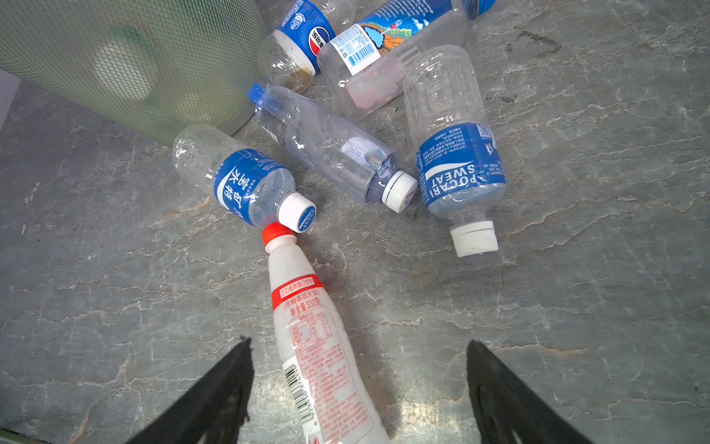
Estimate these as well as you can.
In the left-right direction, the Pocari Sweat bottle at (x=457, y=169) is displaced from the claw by 0.073 m right.
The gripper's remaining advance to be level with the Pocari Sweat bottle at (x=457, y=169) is 0.112 m.
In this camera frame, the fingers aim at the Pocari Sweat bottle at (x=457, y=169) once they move up.
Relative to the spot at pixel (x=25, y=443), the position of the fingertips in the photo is higher.
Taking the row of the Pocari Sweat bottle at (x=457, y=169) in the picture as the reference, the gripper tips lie below it.
